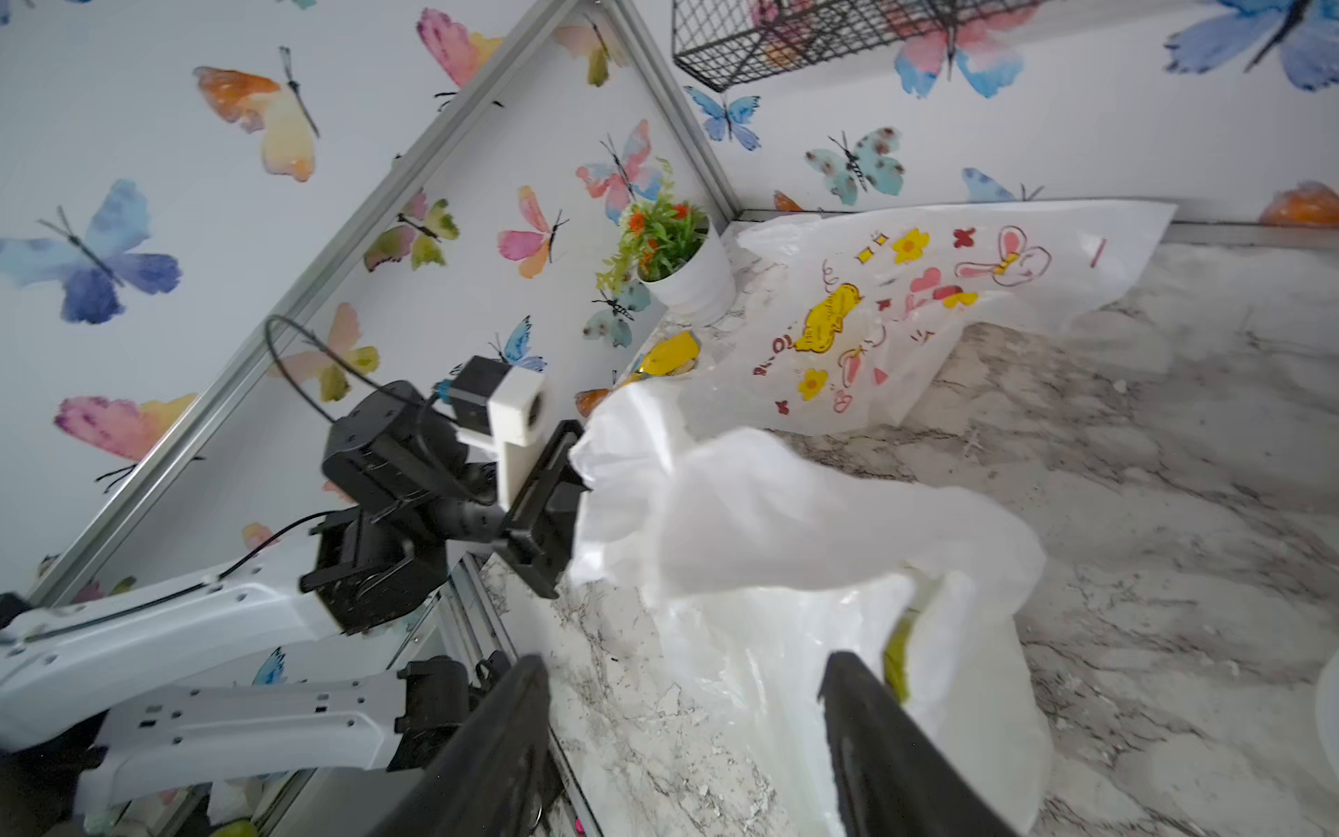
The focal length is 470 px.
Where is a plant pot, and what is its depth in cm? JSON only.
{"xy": [694, 291], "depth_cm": 66.1}
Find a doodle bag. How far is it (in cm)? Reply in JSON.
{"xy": [839, 356], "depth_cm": 47.1}
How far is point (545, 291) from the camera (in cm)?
73.9
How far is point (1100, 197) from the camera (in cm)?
46.5
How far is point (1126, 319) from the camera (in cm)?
40.3
